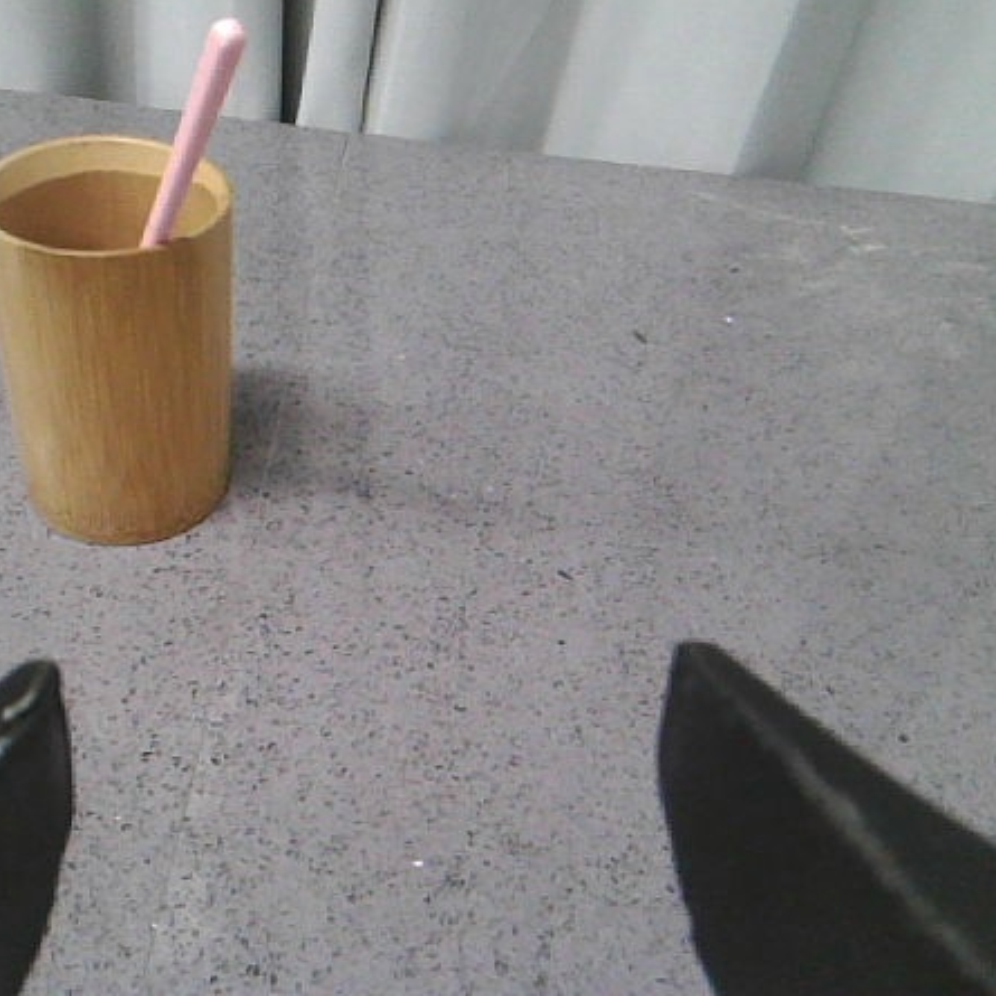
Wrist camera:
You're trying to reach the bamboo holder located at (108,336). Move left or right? left
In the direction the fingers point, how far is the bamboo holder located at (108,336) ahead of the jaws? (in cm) 23.7
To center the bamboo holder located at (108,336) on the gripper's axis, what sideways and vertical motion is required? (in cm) left: 8.4 and down: 2.3
